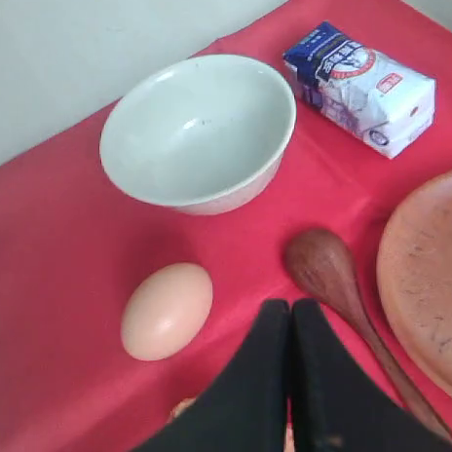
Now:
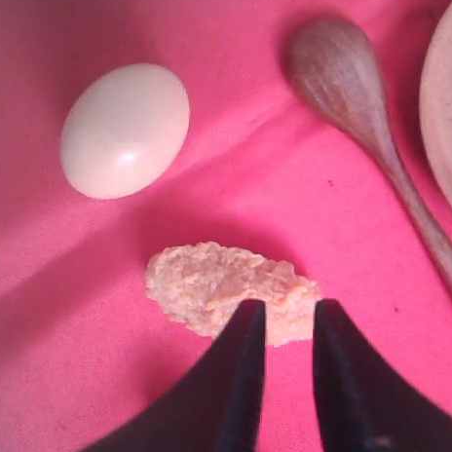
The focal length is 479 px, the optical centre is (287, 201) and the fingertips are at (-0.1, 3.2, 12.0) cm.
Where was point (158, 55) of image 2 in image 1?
[198, 261]
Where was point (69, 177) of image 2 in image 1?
[125, 344]
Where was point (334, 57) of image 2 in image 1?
[314, 251]
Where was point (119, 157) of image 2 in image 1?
[160, 325]
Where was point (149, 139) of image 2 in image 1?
[182, 312]
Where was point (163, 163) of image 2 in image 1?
[191, 330]
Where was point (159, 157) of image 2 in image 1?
[187, 325]
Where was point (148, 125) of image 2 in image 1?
[182, 301]
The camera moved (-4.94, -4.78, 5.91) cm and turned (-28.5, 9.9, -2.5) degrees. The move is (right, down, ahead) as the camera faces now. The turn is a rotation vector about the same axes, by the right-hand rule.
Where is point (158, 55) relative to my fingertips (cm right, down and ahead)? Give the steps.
Match in image 1: (198, 261)
Lens distortion: small
Corrected for the turn = (198, 261) rotated by (28.5, -9.9, 2.5) degrees = (100, 3)
Shift in x = 100 - 158 = -58 px
Pixels from centre = 100 - 287 = -187 px
Depth = (focal length · move right - pixels from centre · move ahead) / shift = (479 · (-4.94) - (-187) · 5.91) / (-58) = (-2366.26 - (-1105.17)) / (-58) = -1261.09 / (-58) = 21.7 cm
Right of the camera = (x - centre x) · depth / focal length = (158 - 287) · 21.7 / 479 = -5.8 cm
Down from the camera = (y - centre y) · depth / focal length = (55 - 201) · 21.7 / 479 = -6.6 cm
Offset = (right, down, depth) - fingertips = (-5.8, -6.6, 21.7) - (-0.1, 3.2, 12.0) = (-5.7, -9.8, 9.7) cm
Between the fingers? no
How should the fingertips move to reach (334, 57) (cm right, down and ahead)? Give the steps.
Match in image 1: (314, 251)
Lens distortion: small
Corrected for the turn = (314, 251) rotated by (28.5, -9.9, 2.5) degrees = (231, 0)
Shift in x = 231 - 334 = -103 px
Pixels from centre = 231 - 287 = -56 px
Depth = (focal length · move right - pixels from centre · move ahead) / shift = (479 · (-4.94) - (-56) · 5.91) / (-103) = (-2366.26 - (-330.96)) / (-103) = -2035.3 / (-103) = 19.8 cm
Right of the camera = (x - centre x) · depth / focal length = (334 - 287) · 19.8 / 479 = 1.9 cm
Down from the camera = (y - centre y) · depth / focal length = (57 - 201) · 19.8 / 479 = -6.0 cm
Offset = (right, down, depth) - fingertips = (1.9, -6.0, 19.8) - (-0.1, 3.2, 12.0) = (2.0, -9.2, 7.8) cm
Between the fingers? no
